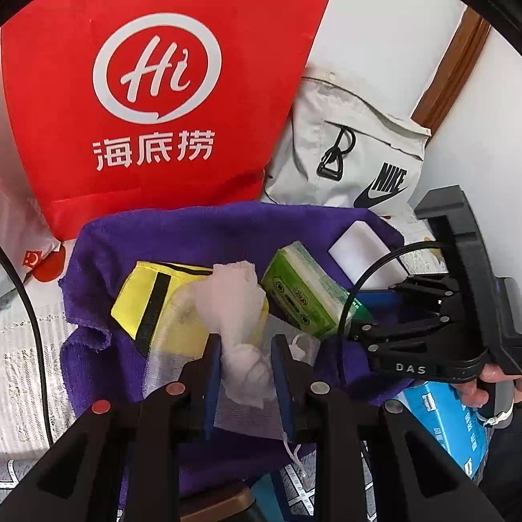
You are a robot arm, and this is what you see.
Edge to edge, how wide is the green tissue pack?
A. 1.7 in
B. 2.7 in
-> A.
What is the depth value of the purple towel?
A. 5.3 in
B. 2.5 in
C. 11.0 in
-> A.
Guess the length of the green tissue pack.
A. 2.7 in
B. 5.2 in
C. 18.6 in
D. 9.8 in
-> A.
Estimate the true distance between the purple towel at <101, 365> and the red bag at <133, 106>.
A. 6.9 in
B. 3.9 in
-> A.
